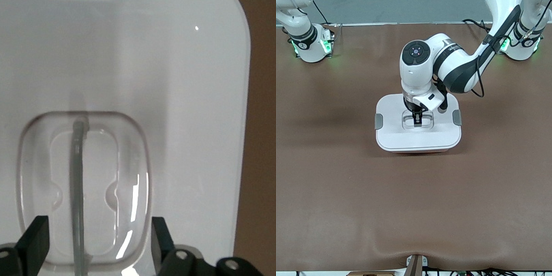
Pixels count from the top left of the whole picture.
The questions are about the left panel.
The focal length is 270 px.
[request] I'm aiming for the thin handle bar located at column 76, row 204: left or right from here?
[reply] Left
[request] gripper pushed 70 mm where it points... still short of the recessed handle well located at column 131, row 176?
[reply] No
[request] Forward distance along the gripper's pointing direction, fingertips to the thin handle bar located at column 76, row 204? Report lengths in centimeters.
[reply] 3.1 cm
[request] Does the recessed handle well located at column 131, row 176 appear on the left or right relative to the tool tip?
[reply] Right
